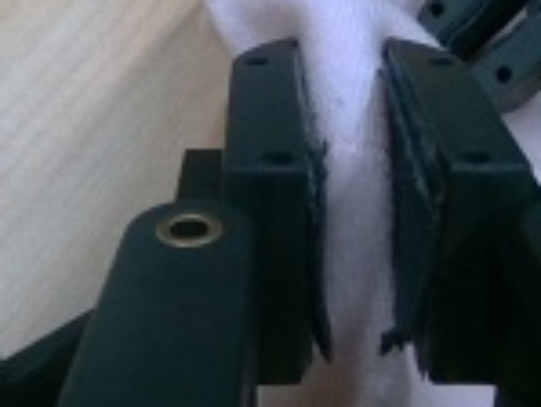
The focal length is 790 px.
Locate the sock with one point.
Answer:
(372, 176)

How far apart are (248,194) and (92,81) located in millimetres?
94

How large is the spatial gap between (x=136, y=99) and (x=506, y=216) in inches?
3.99

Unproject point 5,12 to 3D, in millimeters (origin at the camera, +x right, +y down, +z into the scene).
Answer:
(-57, -41, 167)

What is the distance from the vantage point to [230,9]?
127mm

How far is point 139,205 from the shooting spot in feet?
0.489

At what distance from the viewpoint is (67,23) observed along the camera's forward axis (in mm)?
168

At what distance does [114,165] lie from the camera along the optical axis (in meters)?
0.153

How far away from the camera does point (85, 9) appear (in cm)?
17.1

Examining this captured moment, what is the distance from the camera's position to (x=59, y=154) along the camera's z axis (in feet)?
0.498

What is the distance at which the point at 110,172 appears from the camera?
152 millimetres

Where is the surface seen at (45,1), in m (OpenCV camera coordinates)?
(-0.049, -0.044, 0.170)

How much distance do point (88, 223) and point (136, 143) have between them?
0.064 feet

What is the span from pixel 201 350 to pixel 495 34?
0.121 meters

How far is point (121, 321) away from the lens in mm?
63
